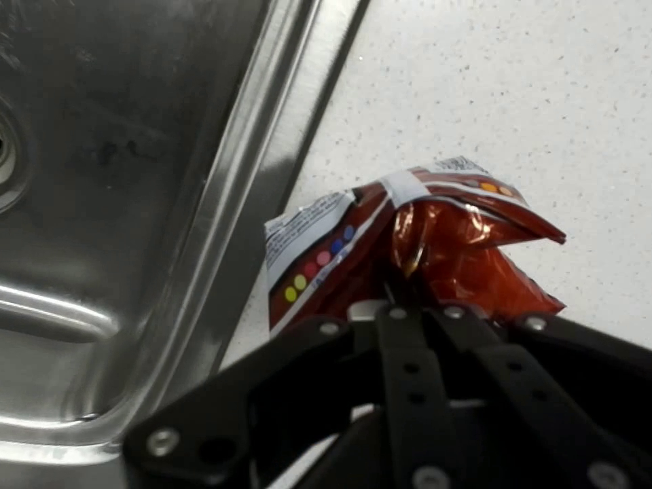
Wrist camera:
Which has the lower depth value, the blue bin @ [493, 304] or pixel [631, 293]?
not found
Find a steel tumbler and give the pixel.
steel tumbler not found
